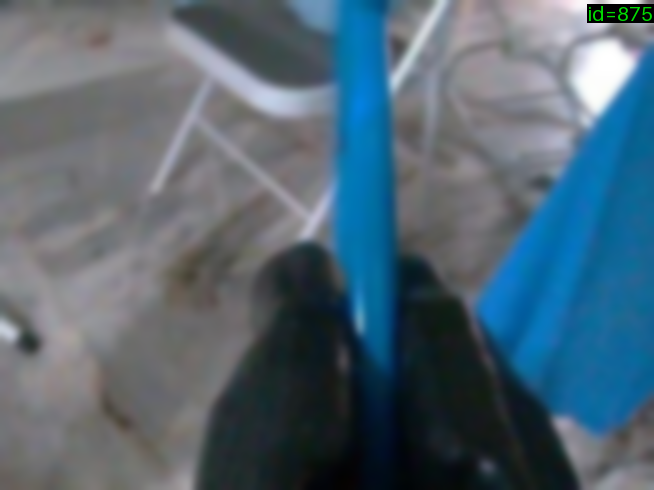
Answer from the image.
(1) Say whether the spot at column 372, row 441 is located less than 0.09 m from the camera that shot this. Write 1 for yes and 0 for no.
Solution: 1
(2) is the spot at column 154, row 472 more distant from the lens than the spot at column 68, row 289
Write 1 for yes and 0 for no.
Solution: 0
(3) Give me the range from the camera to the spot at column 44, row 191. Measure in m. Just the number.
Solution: 1.211
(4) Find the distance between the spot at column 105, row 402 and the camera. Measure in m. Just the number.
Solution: 0.883
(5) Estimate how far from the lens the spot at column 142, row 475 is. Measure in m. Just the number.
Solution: 0.813
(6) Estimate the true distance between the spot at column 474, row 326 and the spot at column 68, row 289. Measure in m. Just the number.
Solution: 1.059
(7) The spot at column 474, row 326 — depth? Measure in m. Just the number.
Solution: 0.075
